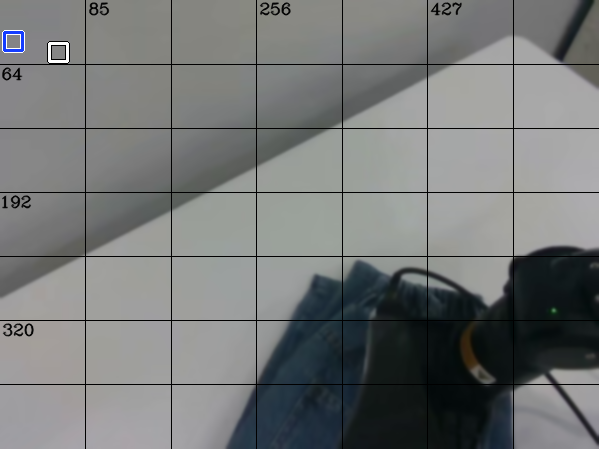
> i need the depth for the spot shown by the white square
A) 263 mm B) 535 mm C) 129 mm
B) 535 mm
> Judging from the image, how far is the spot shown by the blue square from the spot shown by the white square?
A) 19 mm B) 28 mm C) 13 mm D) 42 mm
D) 42 mm
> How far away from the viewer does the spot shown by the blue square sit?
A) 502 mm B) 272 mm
A) 502 mm
